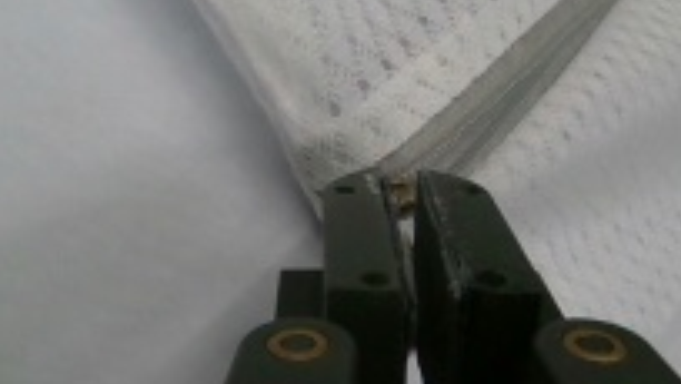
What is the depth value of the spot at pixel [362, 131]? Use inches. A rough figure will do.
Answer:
It's 5 inches away.
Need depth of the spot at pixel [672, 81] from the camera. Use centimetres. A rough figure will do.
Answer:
Its depth is about 19 centimetres.
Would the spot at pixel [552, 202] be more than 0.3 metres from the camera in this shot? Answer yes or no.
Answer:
No.
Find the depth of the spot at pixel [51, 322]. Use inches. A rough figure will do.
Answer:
It's about 4 inches away.
